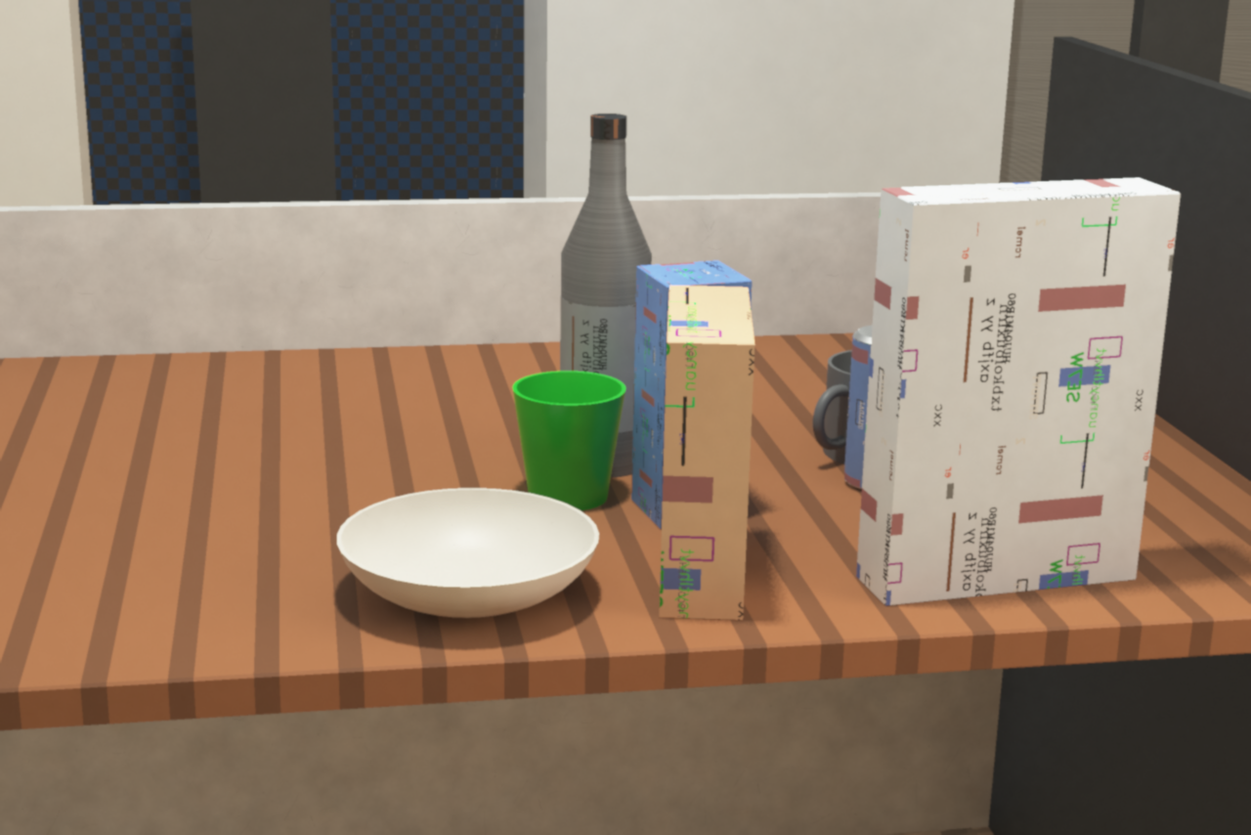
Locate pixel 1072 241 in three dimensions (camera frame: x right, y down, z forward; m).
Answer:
(0.310, -0.121, 1.284)

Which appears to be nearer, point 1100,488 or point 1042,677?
point 1100,488

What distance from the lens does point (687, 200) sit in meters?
1.942

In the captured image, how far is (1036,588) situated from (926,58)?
2.275 metres

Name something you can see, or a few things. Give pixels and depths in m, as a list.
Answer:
- bowl [467, 549]: 1.396 m
- bottle [604, 277]: 1.519 m

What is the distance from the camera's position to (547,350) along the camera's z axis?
193.4 centimetres

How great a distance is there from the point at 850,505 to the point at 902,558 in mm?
203

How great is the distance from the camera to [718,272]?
1.447 m

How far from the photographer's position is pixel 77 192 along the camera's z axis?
3103 millimetres

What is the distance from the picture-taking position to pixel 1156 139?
174.8 cm

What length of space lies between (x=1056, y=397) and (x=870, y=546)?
0.171 metres

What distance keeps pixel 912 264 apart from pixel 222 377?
32.32 inches

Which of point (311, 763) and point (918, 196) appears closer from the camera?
point (918, 196)

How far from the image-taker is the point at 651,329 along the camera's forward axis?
56.85 inches

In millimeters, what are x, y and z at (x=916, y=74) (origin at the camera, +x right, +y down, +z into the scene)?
(547, -644, 3486)

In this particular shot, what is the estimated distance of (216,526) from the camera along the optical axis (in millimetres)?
1454

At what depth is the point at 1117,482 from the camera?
1357 millimetres

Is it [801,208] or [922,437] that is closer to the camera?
[922,437]
